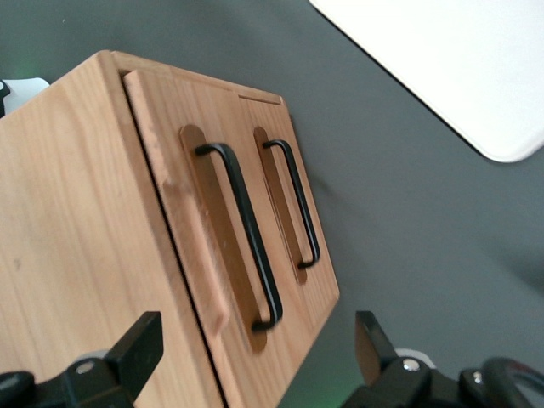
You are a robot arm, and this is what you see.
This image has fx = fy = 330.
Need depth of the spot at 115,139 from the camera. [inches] 9 inches
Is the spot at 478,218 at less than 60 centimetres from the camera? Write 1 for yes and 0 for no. 1
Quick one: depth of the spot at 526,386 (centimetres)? 9 centimetres
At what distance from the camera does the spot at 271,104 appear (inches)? 19 inches
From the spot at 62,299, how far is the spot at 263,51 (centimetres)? 45 centimetres
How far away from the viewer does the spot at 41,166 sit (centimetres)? 27 centimetres
